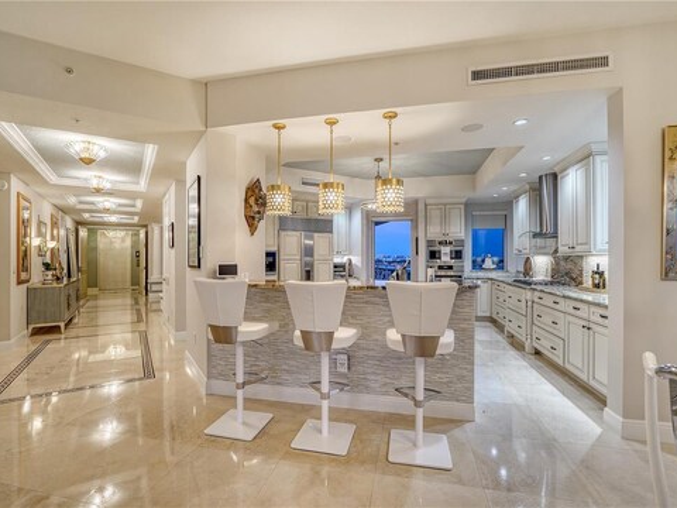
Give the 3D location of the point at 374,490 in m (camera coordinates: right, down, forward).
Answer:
(0.21, 1.36, 1.93)

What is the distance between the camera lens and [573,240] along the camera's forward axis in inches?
165

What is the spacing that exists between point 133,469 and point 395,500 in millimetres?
1626

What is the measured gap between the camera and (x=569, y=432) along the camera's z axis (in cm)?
256

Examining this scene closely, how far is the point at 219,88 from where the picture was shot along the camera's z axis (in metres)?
3.19

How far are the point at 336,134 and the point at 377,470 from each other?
2890mm

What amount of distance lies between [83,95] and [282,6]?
71.5 inches

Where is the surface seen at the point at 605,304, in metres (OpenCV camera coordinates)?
(2.29, 0.43, 2.89)

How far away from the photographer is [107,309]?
8301 mm

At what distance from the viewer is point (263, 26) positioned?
241cm

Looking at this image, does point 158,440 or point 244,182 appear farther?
point 244,182

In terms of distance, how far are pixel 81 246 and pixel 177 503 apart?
491 inches

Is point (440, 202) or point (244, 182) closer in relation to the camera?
point (244, 182)

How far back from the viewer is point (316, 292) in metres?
2.27

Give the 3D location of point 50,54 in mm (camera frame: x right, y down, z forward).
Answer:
(-2272, -1571, 2619)

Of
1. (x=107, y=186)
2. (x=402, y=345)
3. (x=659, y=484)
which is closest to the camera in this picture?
(x=659, y=484)

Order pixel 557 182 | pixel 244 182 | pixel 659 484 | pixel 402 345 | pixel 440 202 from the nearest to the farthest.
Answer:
pixel 659 484
pixel 402 345
pixel 244 182
pixel 557 182
pixel 440 202

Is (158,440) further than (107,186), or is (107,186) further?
(107,186)

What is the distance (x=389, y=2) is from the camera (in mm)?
2189

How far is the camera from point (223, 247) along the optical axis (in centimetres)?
336

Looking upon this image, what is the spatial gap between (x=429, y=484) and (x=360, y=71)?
3.04 m

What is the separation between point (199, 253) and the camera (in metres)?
3.52

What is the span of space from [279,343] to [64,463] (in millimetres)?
1671
